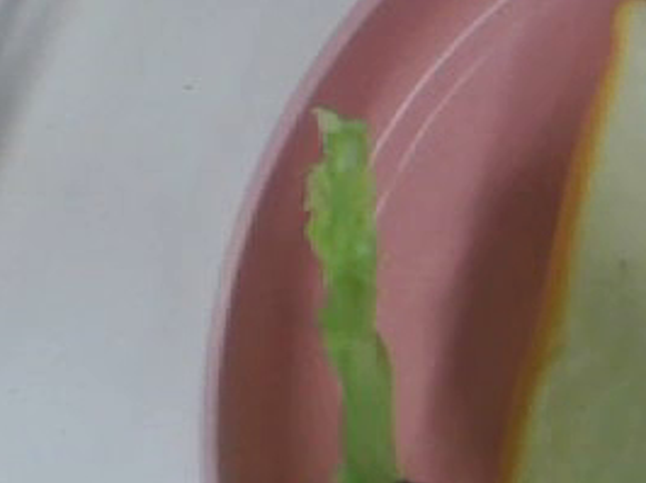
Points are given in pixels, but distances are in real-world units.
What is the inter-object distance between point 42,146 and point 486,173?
9.3 centimetres

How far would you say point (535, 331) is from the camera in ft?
0.673

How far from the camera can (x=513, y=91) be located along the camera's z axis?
22.0cm

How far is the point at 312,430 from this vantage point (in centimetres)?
22.3

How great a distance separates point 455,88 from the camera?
221mm

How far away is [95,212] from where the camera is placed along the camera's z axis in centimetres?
24.8

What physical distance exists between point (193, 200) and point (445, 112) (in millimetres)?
55

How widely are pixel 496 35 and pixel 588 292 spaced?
2.00 inches

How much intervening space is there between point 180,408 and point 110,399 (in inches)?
0.60

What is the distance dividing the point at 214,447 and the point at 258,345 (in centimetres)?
2.0

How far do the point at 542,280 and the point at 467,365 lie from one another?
0.021m

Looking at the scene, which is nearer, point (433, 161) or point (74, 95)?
point (433, 161)

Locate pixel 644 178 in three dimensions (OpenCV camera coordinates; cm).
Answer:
(5.3, -1.0, 19.9)

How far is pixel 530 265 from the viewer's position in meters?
0.220

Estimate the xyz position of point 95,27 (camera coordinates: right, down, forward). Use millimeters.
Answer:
(-46, -43, 249)

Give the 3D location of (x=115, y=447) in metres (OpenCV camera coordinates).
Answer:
(-0.042, 0.042, 0.246)

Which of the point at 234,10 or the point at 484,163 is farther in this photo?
the point at 234,10

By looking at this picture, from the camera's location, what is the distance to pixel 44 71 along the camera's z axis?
25.2 cm

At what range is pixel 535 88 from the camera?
0.721 ft

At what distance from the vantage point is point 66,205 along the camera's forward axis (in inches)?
9.83
